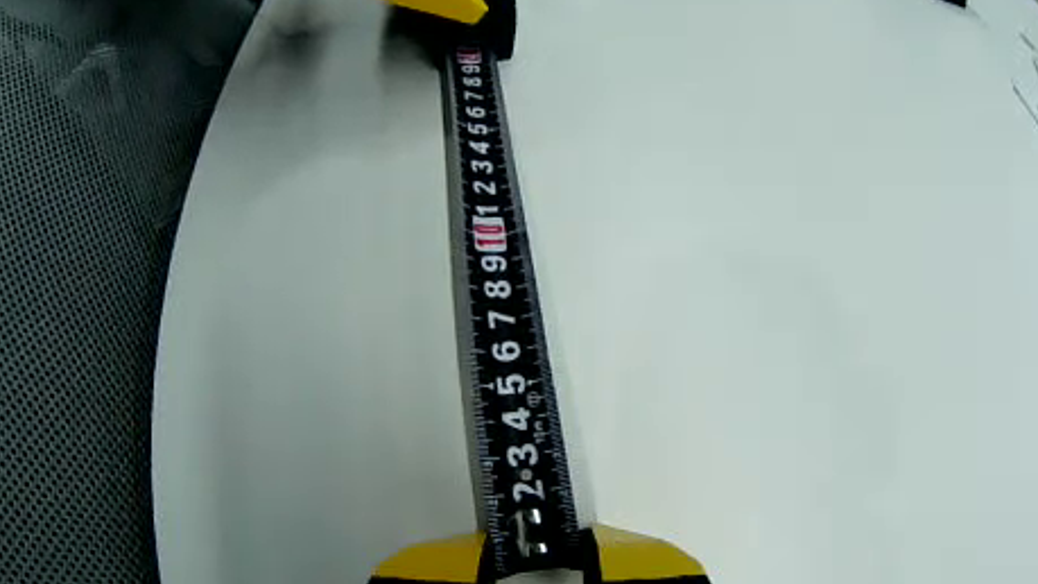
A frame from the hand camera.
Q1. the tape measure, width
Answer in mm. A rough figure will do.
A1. 25 millimetres

